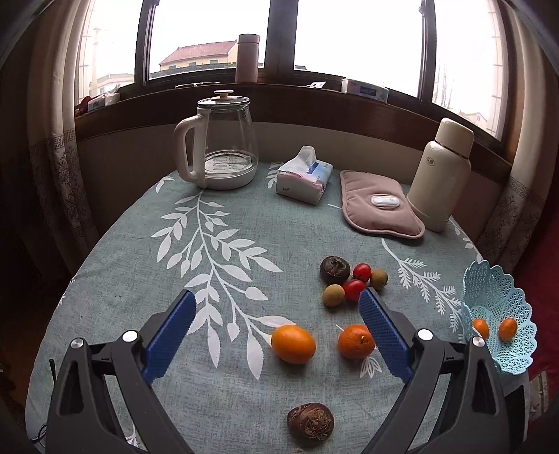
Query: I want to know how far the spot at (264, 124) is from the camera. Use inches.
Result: 22.3 inches
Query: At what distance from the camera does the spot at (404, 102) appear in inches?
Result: 22.3 inches
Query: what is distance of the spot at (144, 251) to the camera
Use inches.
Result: 11.0 inches
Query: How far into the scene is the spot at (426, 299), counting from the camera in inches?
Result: 10.0 inches
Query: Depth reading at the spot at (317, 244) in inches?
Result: 13.1 inches
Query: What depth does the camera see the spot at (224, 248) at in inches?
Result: 12.3 inches
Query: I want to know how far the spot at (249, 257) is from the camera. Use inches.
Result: 11.9 inches
